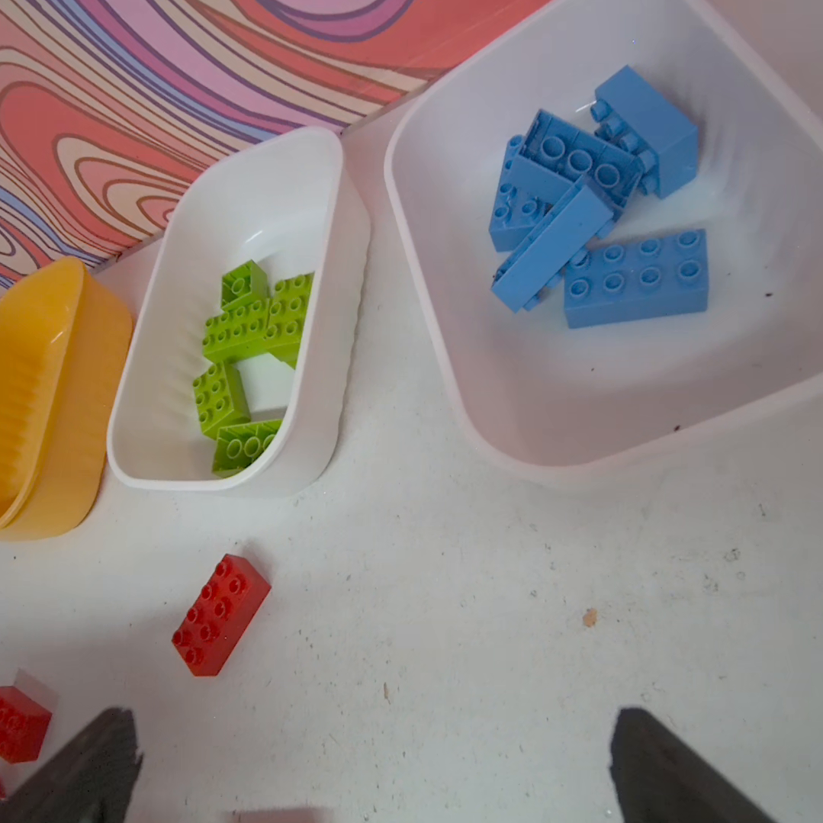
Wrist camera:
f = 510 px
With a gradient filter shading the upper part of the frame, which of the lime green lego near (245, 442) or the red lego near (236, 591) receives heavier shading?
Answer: the lime green lego
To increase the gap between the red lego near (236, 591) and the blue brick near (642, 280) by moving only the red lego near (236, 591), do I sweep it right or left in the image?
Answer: left
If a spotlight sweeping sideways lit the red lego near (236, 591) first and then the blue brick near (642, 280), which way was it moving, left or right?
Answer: right
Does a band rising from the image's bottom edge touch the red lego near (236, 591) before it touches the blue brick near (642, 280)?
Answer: yes
